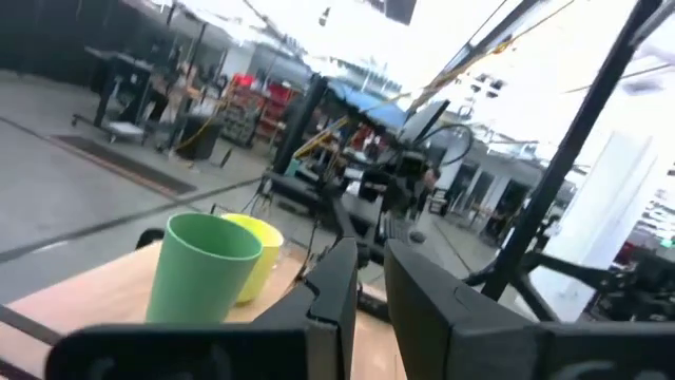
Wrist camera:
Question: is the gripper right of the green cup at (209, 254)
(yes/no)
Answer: Yes

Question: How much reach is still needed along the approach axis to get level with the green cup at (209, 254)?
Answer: Roughly 5.4 in.

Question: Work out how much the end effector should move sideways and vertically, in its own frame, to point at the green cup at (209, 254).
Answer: 4.4 in left; 3.2 in down.

